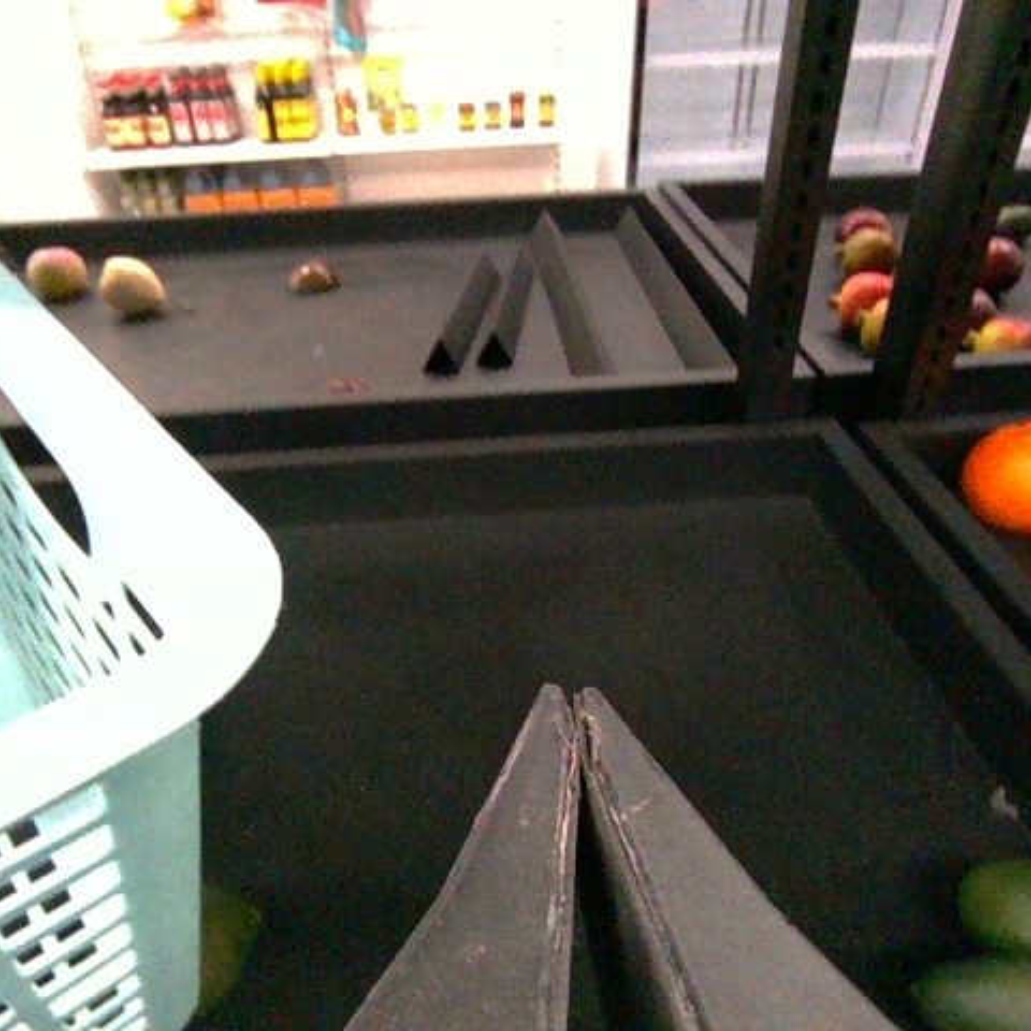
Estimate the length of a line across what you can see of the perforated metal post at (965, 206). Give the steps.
Actual size: about 6.8 cm
Opposite edges: (916, 191), (996, 216)
Apparent size = sqrt((996 - 916)^2 + (216 - 191)^2) = 84 px
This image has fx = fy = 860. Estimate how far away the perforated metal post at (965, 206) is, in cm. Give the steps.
Distance = focal length * actual size / apparent size = 860 * 6.8 / 84 = 69.6 cm
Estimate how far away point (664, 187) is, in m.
1.46
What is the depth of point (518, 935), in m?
0.06
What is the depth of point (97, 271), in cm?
144.3
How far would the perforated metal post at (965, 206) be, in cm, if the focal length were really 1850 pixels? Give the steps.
Distance = focal length * actual size / apparent size = 1850 * 6.8 / 84 = 149.8 cm
